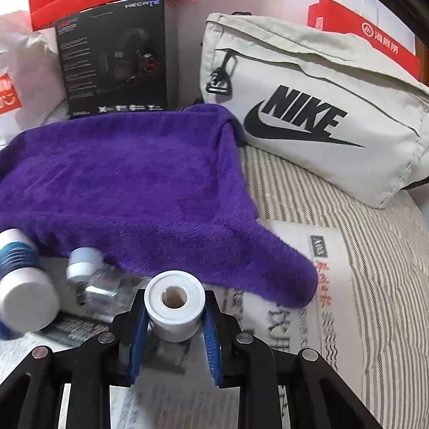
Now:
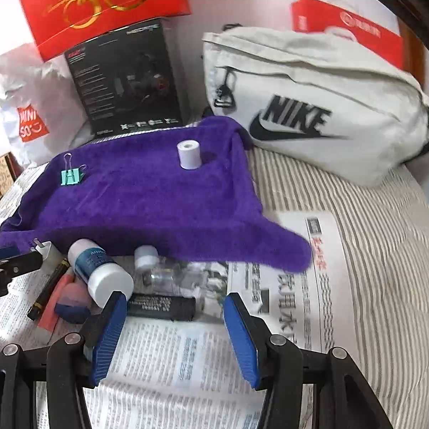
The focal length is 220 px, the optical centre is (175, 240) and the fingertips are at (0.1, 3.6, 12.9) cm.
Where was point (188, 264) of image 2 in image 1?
[143, 280]
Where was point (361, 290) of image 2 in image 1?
[369, 331]
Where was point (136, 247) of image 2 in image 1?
[75, 248]
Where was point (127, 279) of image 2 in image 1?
[49, 294]
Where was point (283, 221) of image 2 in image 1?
[280, 233]
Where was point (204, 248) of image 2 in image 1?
[168, 259]
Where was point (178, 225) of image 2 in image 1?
[137, 224]
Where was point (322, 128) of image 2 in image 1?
[333, 130]
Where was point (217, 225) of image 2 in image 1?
[189, 229]
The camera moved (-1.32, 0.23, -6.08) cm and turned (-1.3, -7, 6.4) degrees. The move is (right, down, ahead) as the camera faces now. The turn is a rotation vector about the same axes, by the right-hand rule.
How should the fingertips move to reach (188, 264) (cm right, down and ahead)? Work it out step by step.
Match in image 1: (143, 280)
Lens distortion: small
With the camera's turn undone = (143, 280) rotated by (1.3, 7, -6.4) degrees = (174, 276)
Parallax in x = 174 - 188 = -14 px
Pixels from centre = 174 - 175 = -1 px
Depth = (focal length * move right - pixels from centre * move ahead) / parallax = (220 * (-1.32) - (-1) * (-6.08)) / (-14) = (-290.4 - 6.08) / (-14) = -296.48 / (-14) = 21.2 cm
Right of the camera = (x - centre x) * depth / focal length = (188 - 175) * 21.2 / 220 = 1.3 cm
Down from the camera = (y - centre y) * depth / focal length = (264 - 240) * 21.2 / 220 = 2.3 cm
Offset = (right, down, depth) - fingertips = (1.3, 2.3, 21.2) - (0.1, 3.6, 12.9) = (1.2, -1.3, 8.3) cm
If I closed now, would that point be between the fingertips? no
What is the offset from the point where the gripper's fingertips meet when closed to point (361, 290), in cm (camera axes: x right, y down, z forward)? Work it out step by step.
Match in image 1: (369, 331)
Lens distortion: too large to triangulate
Depth ~ 14.4 cm
Right of the camera ~ 17.1 cm
Down from the camera ~ 4.5 cm
Offset = (right, down, depth) - fingertips = (17.1, 4.5, 14.4) - (0.1, 3.6, 12.9) = (17.0, 0.9, 1.5) cm
If I closed now, would that point be between the fingertips? no
